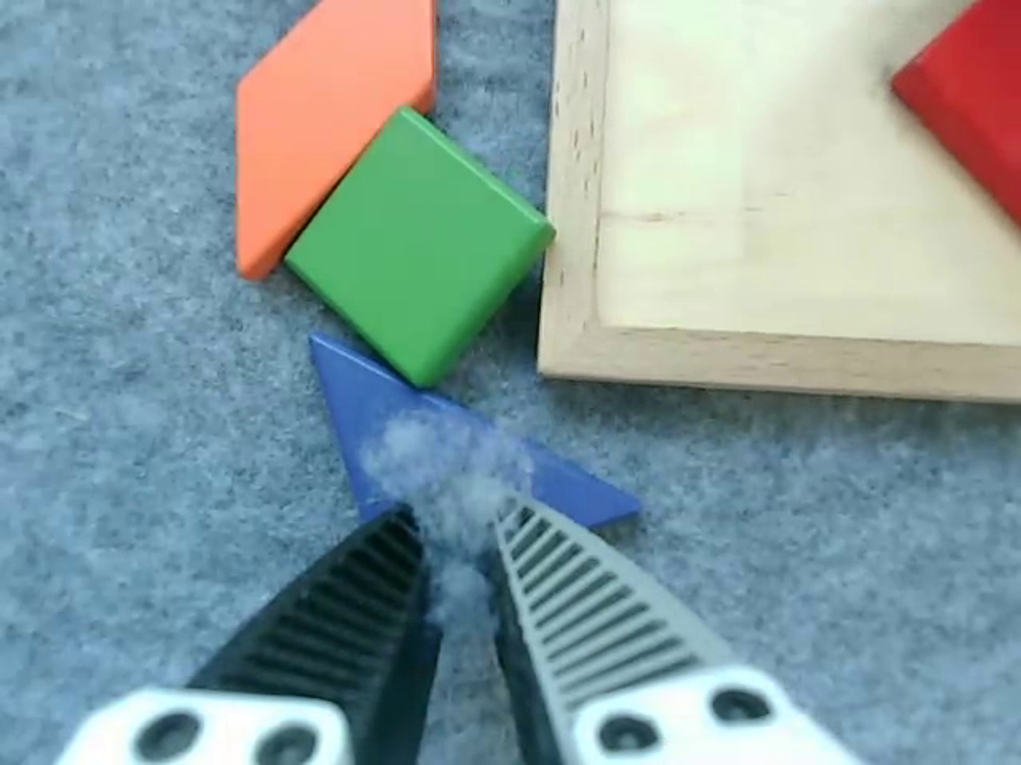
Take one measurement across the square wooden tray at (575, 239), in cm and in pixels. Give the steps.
True size ≈ 8.0 cm
Edge pixels: (548, 182), (994, 201)
Size in the image = sqrt((994 - 548)^2 + (201 - 182)^2) = 446 px
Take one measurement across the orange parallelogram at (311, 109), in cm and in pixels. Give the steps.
True size ≈ 2.5 cm
Edge pixels: (261, 60), (358, 155)
Size in the image = sqrt((358 - 261)^2 + (155 - 60)^2) = 136 px
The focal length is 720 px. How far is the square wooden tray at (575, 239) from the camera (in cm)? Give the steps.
Distance = focal length * true size / size in the image = 720 * 8.0 / 446 = 12.9 cm
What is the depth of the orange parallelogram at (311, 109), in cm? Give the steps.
Distance = focal length * true size / size in the image = 720 * 2.5 / 136 = 13.2 cm
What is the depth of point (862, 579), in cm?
12.7
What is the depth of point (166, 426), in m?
0.132
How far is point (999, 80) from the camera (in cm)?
12.2
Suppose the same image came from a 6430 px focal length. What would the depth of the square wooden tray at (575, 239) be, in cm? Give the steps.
Distance = focal length * true size / size in the image = 6430 * 8.0 / 446 = 115.3 cm
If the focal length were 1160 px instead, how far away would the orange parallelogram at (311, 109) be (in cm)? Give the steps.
Distance = focal length * true size / size in the image = 1160 * 2.5 / 136 = 21.3 cm
